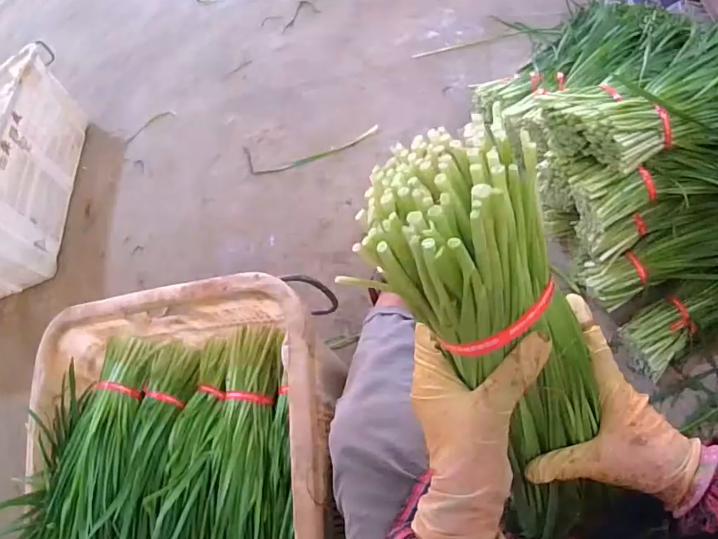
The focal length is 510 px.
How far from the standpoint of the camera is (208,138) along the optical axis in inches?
48.54

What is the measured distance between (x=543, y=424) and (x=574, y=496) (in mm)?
120

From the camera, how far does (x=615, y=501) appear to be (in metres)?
0.374

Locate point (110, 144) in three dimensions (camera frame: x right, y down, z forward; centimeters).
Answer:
(-77.0, -37.6, 140.5)

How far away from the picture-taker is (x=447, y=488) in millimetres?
297

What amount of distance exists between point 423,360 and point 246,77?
116.9cm

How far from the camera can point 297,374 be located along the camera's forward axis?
1.731 feet

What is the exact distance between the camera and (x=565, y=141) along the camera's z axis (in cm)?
65.9

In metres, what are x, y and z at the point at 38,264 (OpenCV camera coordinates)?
(-0.903, -0.013, 1.228)

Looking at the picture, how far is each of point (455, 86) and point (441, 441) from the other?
0.951 metres

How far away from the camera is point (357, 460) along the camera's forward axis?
0.446 meters

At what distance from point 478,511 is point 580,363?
0.385 ft

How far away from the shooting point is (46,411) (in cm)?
66.2

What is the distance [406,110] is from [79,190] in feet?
3.336

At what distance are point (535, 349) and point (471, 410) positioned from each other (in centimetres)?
5.3

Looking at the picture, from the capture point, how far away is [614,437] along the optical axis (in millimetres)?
313

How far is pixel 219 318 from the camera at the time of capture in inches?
26.34

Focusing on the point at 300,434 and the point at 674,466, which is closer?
the point at 674,466

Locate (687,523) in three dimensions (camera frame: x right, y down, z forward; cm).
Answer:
(22.9, 18.5, 27.7)
